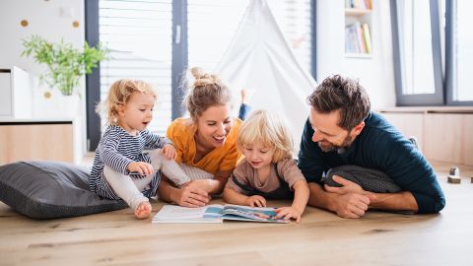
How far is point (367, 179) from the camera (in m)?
1.45
